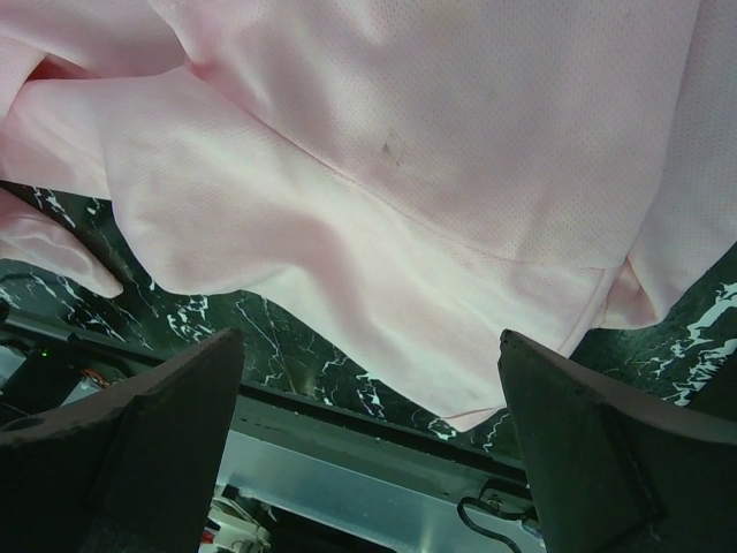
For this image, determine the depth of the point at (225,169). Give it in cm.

17.6

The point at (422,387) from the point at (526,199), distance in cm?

14.9

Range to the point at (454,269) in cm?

18.1

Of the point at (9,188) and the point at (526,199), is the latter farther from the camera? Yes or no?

no

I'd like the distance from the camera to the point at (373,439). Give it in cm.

43.4

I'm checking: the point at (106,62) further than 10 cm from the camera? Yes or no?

yes

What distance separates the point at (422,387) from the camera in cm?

27.0

